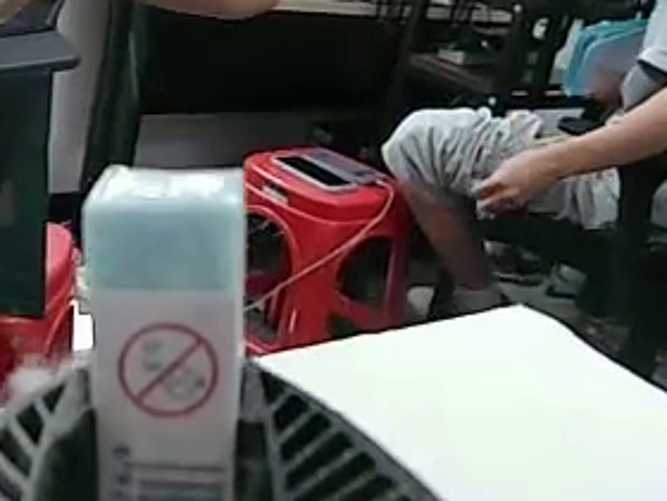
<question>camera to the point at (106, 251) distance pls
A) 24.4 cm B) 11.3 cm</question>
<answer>B</answer>
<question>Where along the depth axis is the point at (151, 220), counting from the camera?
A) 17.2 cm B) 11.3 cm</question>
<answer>B</answer>
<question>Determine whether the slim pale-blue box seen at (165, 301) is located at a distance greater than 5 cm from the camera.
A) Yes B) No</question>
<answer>A</answer>
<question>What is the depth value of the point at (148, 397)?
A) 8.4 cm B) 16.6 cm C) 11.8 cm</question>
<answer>C</answer>
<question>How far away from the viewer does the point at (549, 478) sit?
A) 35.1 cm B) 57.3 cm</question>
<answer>B</answer>
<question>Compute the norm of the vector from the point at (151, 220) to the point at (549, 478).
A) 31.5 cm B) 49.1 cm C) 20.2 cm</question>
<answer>B</answer>
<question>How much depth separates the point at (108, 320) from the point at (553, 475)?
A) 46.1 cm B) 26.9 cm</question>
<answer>A</answer>
